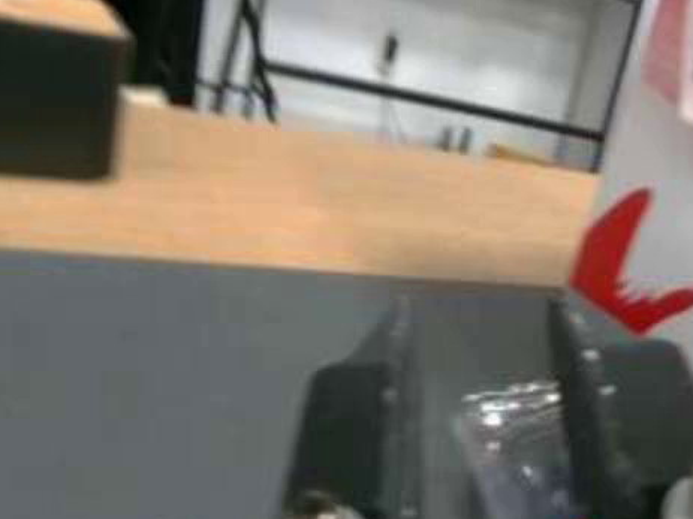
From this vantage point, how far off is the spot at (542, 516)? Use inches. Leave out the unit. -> 13.0
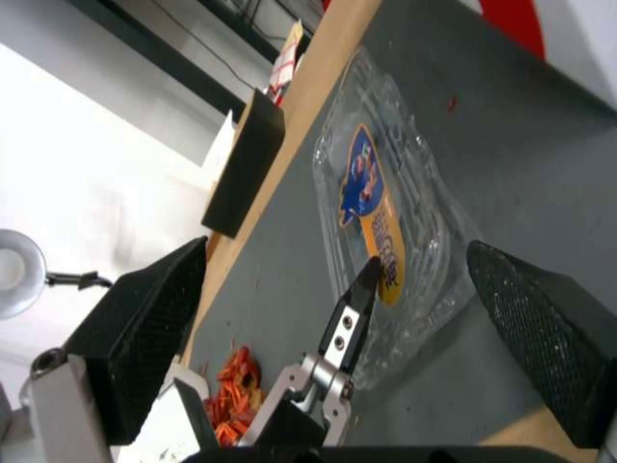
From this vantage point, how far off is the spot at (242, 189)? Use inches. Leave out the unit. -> 24.8
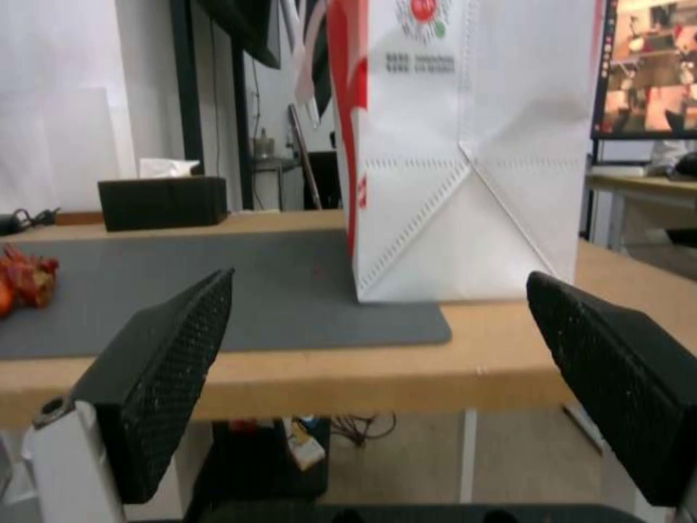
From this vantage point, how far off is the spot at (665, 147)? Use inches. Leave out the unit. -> 46.9
